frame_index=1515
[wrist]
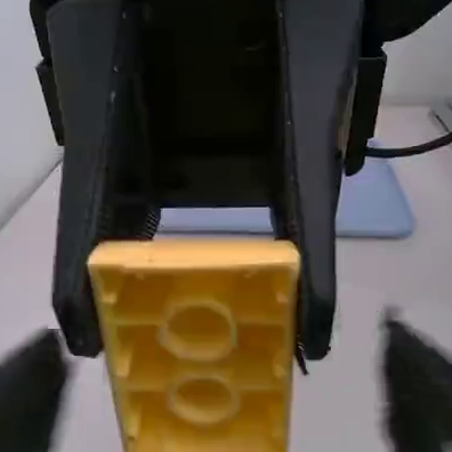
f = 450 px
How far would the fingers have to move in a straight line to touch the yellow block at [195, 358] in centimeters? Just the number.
2.6
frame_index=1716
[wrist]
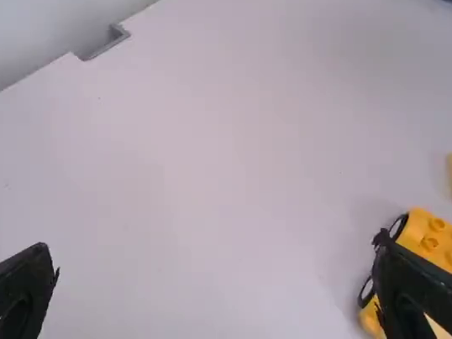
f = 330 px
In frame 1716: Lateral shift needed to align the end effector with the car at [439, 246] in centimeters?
15.3 right
